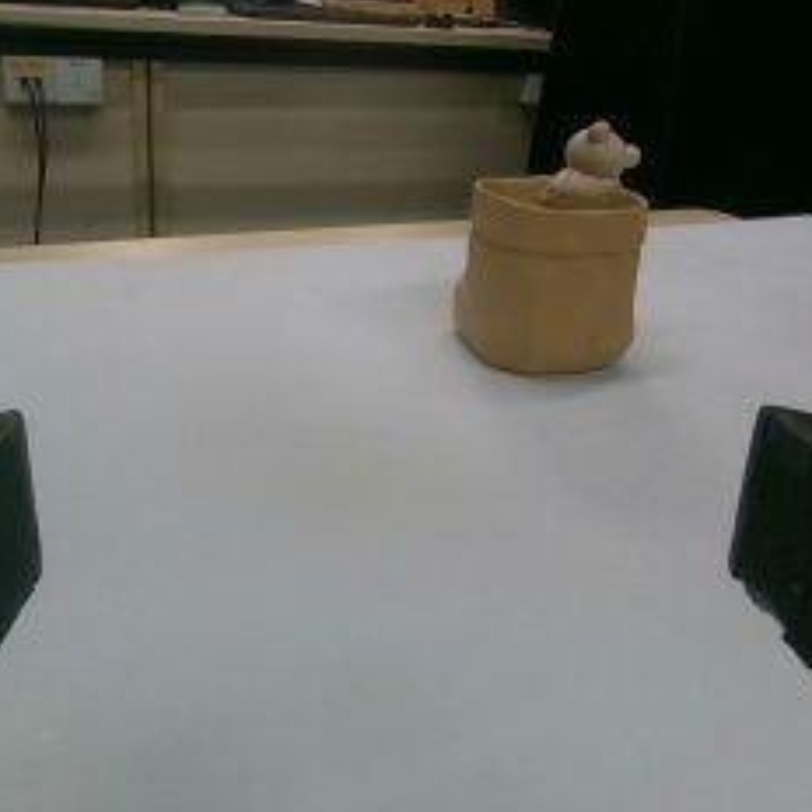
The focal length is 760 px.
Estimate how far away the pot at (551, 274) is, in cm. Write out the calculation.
Real size ≈ 7.4 cm
Opposite edges: (471, 234), (637, 257)
Size in the image = √((637 − 471)² + (257 − 234)²) = 168 px
Distance = focal length × real size / size in the image = 760 × 7.4 / 168 = 33.5 cm
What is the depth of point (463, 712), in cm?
18.9
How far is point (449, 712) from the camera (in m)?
0.19
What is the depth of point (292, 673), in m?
0.20
